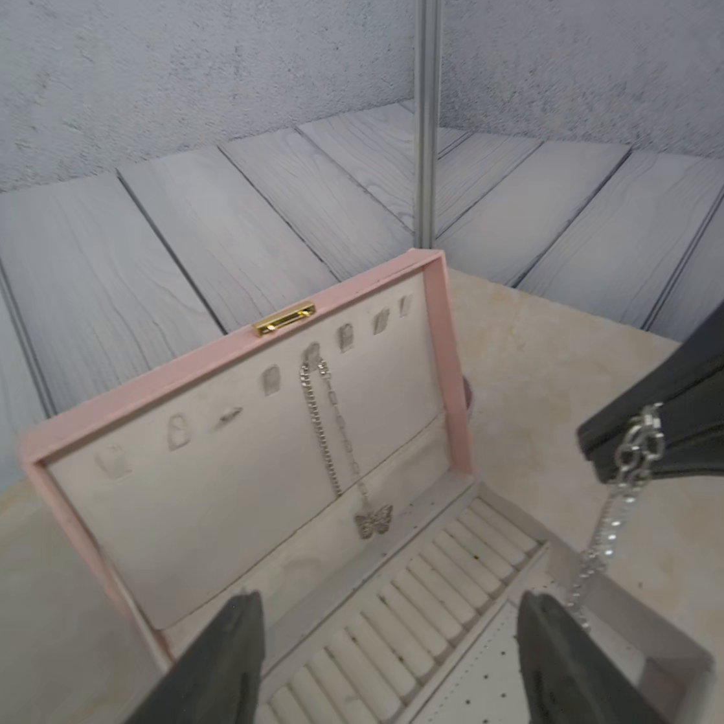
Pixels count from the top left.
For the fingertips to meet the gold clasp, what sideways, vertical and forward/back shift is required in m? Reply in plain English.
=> Travel 0.044 m left, 0.004 m up and 0.139 m forward.
